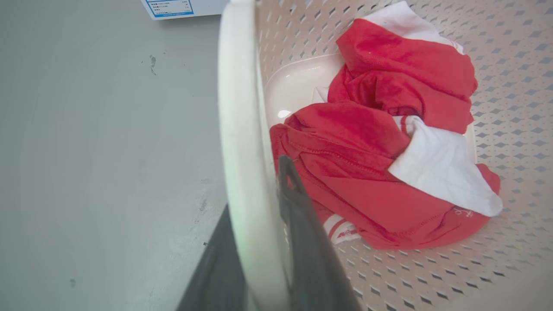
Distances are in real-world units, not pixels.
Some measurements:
spatial distance point (52, 98) to point (138, 20): 23.2 centimetres
point (51, 87) z-depth: 40.0 centimetres
distance from camera to point (58, 44): 41.2 centimetres
depth to point (66, 55): 41.0 centimetres
range to point (56, 80): 40.2 centimetres
point (138, 20) distance to camera: 42.8 centimetres
